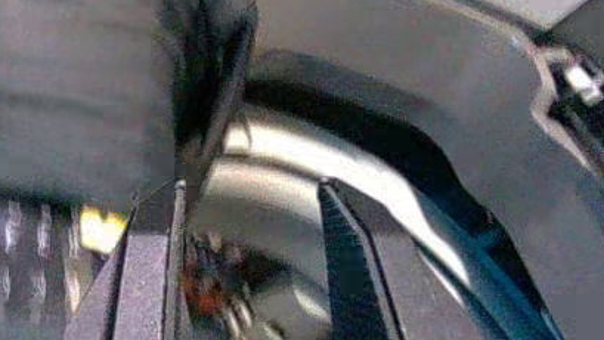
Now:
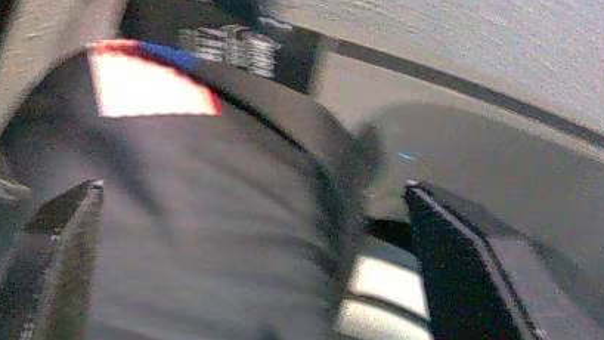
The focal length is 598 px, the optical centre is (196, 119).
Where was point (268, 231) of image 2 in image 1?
[96, 25]
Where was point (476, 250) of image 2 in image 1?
on the gripper
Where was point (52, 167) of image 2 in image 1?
out of view
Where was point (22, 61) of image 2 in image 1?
out of view
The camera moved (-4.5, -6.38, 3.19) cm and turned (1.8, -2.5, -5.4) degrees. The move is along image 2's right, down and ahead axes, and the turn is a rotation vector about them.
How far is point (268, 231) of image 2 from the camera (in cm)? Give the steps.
Match in image 1: (96, 25)
Lens distortion: small
With the camera's turn undone = (96, 25) rotated by (-1.8, 2.5, 5.4) degrees = (131, 37)
Disparity in y = 37 - 231 = -194 px
Pixels from centre = 37 - 119 = -82 px
Depth = (focal length × move down - pixels from centre × move ahead) / disparity = (598 × (-6.38) - (-82) × 3.19) / (-194) = (-3815.24 - (-261.58)) / (-194) = -3553.66 / (-194) = 18.3 cm
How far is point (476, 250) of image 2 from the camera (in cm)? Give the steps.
Match in image 1: it moves with the camera, so can't triangulate
Depth by eye ≈ 8.4 cm
